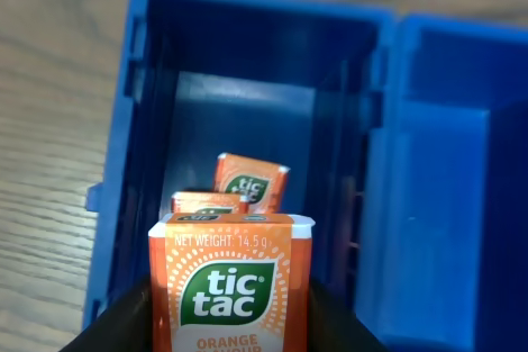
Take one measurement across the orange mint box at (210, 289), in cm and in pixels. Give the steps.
True size ≈ 3.3 cm
Opposite edges: (152, 289), (307, 289)
Size in the image = 307 - 152 = 155 px
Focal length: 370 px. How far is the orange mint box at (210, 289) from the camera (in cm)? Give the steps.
Distance from the camera = focal length · true size / size in the image = 370 · 3.3 / 155 = 7.9 cm
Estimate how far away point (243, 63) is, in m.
0.184
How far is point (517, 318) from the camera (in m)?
0.175
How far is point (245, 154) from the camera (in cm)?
20.5
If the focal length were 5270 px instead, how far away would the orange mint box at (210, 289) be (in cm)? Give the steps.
Distance from the camera = focal length · true size / size in the image = 5270 · 3.3 / 155 = 112.2 cm
